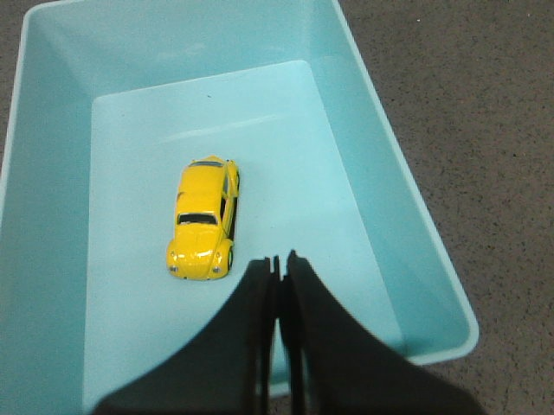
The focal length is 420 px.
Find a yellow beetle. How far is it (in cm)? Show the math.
Pixel: (201, 245)
Edge pixels: (197, 278), (208, 158)
Size in the image = √((208 − 197)² + (278 − 158)²) = 121 px
Actual size ≈ 9.4 cm
Distance from the camera = focal length × actual size / size in the image = 420 × 9.4 / 121 = 32.6 cm
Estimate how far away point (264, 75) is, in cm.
42.3
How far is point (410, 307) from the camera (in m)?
0.269
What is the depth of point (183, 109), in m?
0.407
